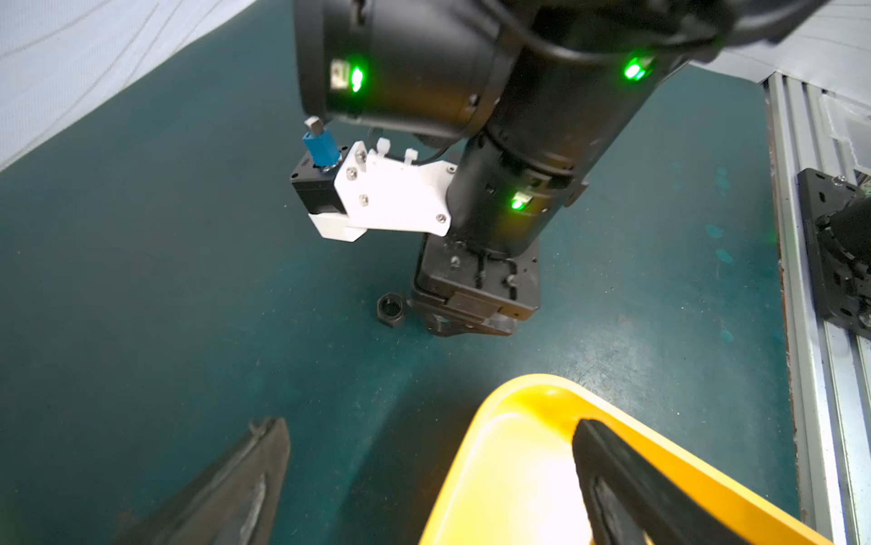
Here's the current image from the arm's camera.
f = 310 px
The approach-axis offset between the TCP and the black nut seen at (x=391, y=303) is 15.1 centimeters.
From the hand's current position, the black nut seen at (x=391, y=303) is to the left.
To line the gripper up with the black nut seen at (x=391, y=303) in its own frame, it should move 3.3 centimeters to the left and 5.5 centimeters down.
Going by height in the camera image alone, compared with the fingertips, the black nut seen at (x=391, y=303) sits higher.
